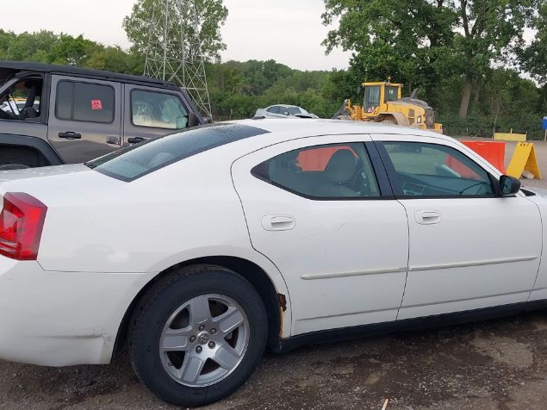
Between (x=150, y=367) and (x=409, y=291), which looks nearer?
(x=150, y=367)

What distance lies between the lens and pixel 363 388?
3.33m

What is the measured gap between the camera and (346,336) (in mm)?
3428

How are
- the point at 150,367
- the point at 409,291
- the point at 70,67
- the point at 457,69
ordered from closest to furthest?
the point at 150,367, the point at 409,291, the point at 70,67, the point at 457,69

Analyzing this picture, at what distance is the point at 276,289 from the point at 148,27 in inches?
2735

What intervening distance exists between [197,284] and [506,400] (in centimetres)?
187

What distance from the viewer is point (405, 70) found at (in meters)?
41.6

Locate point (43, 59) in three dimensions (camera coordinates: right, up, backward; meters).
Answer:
(-29.48, 18.77, -73.16)

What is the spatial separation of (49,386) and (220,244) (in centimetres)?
135

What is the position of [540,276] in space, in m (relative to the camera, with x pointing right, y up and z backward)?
(1.90, -0.51, -3.97)

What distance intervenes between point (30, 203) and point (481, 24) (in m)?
45.1

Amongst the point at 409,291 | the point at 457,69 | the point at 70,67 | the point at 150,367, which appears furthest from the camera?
the point at 457,69

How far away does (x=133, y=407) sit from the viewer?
10.1 ft

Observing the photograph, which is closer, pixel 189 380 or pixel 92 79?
pixel 189 380

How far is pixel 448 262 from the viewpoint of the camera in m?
3.56

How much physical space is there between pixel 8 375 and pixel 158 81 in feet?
15.6

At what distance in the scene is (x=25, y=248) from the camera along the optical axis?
2757 mm

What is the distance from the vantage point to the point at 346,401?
10.4 feet

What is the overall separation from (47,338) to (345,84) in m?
43.4

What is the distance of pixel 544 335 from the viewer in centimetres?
413

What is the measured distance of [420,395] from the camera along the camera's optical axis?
325cm

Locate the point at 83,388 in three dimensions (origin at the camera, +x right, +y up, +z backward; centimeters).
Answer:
(-108, -104, -332)

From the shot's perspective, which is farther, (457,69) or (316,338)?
(457,69)
